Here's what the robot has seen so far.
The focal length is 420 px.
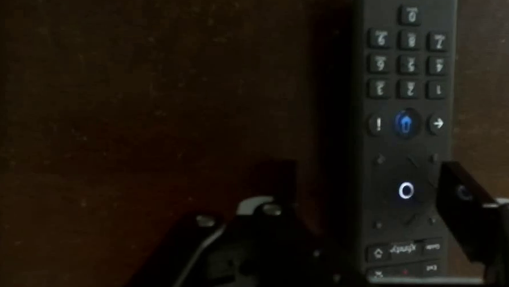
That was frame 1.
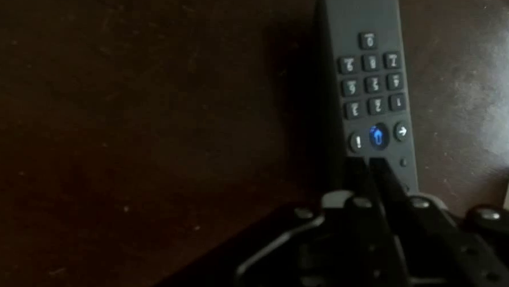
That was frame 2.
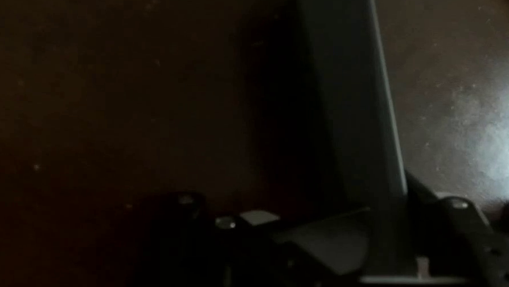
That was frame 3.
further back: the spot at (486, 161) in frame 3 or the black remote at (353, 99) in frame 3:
spot at (486, 161) in frame 3
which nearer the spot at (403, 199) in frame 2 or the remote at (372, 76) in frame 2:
spot at (403, 199) in frame 2
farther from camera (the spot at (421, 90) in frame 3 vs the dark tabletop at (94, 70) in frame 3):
spot at (421, 90) in frame 3
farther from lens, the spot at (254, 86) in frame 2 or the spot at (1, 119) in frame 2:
spot at (254, 86) in frame 2
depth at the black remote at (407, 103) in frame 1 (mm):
160
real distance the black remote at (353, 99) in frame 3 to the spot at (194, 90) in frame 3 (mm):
57
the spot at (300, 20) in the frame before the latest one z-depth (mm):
194
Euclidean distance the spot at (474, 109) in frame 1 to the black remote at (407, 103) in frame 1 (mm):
60
